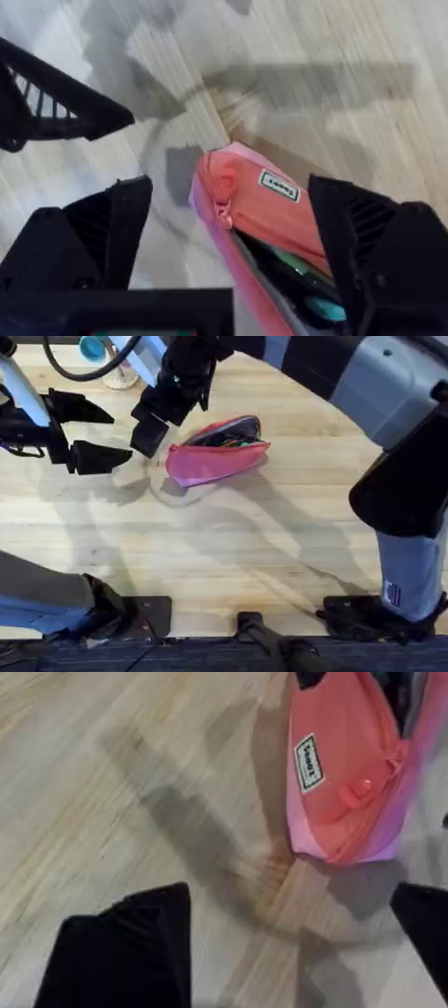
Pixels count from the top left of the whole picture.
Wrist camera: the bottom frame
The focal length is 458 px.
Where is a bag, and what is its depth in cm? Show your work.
Pixel: (351, 775)
Edges: (288, 746), (427, 748)
Apparent size = sqrt((427 - 288)^2 + (748 - 746)^2) = 139 px
Real size: about 9.1 cm
Depth = focal length * real size / apparent size = 458 * 9.1 / 139 = 30.0 cm
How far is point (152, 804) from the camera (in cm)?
33.1
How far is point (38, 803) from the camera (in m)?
0.320
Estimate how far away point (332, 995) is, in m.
0.298
